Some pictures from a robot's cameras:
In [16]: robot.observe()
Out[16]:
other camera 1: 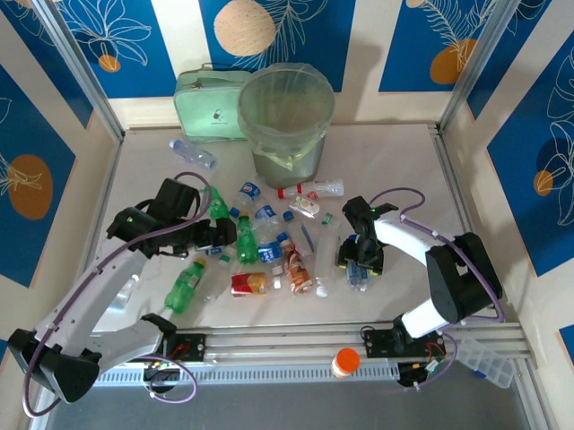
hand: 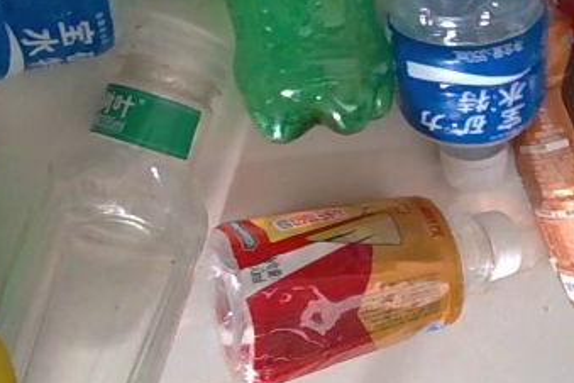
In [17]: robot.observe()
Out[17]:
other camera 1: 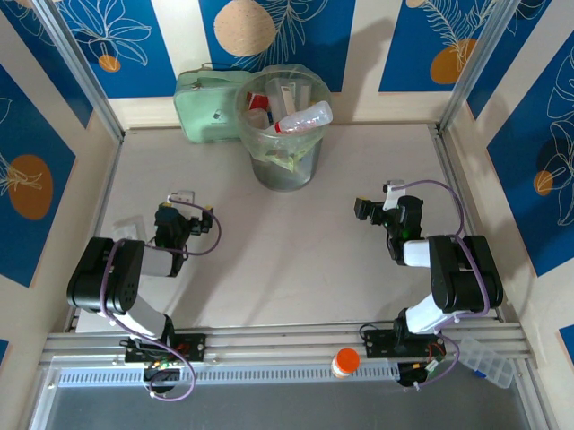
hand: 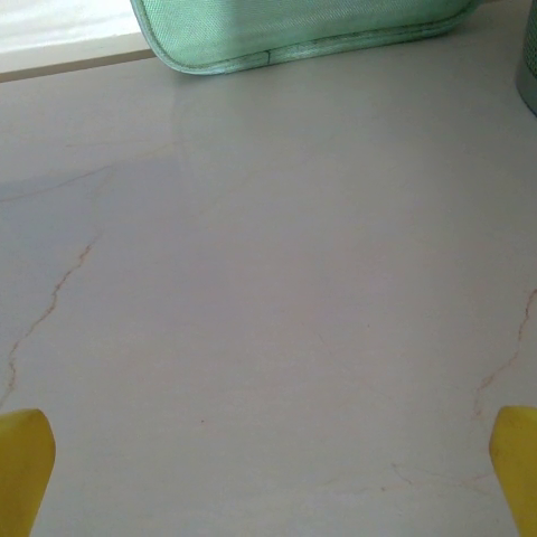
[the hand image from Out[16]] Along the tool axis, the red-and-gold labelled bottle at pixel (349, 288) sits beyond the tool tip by 12.4cm.
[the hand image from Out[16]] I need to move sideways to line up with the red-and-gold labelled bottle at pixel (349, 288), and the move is 0.4cm right.
